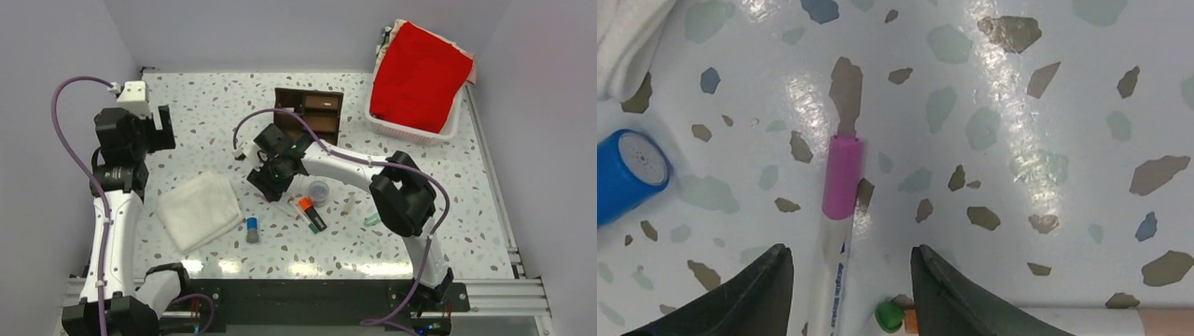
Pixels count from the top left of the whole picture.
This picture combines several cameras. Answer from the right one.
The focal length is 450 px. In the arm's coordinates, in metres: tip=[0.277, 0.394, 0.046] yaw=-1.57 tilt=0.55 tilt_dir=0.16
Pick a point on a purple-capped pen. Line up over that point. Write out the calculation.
Purple-capped pen: pixel (832, 272)
Spot straight below the gripper: (859, 217)
Offset right in the picture ≈ -0.011 m
Offset up in the picture ≈ -0.023 m
Picture right, in the arm's axes = (cos(yaw), sin(yaw)) = (cos(-1.57), sin(-1.57)) = (0.001, -1.000)
Picture up, in the arm's axes = (-sin(yaw), cos(yaw)) = (1.000, 0.001)
Move = offset right * picture right + offset up * picture up = -0.011 * (0.001, -1.000) + (-0.023) * (1.000, 0.001) = (-0.023, 0.011) m
New position = tip + move = (0.277, 0.394) + (-0.023, 0.011) = (0.254, 0.405) m
Length of the move = sqrt((-0.023)^2 + 0.011^2) = 0.025 m
Lined up already (within 0.02 m)? 0.025 >= 0.02, so no
